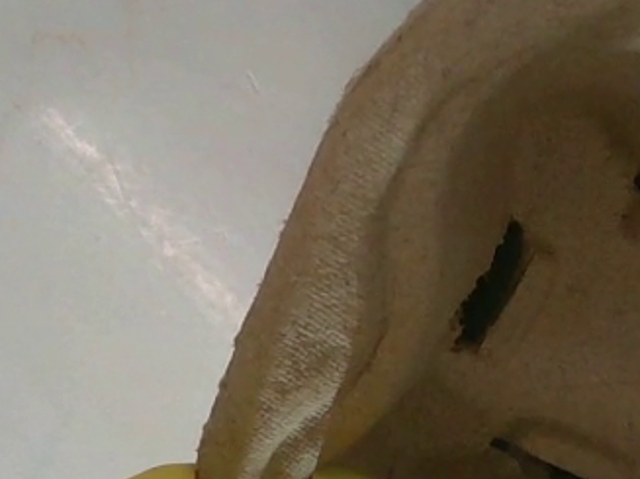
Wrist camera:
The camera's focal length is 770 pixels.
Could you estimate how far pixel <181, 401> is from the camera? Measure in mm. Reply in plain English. The z-distance from the camera to pixel <181, 401> is 186 mm.
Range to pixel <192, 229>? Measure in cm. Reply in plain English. Measured from the camera, pixel <192, 229> is 17.5 cm away.
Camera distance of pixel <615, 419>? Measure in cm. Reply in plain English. From where the picture was taken, pixel <615, 419> is about 12.2 cm away.
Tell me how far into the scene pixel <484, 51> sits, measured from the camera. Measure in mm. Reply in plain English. The estimated depth of pixel <484, 51> from the camera is 78 mm.
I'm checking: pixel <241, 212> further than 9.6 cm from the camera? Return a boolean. true
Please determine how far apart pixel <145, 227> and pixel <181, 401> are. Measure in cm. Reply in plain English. In the real scene, pixel <145, 227> and pixel <181, 401> are separated by 4.4 cm, point to point.
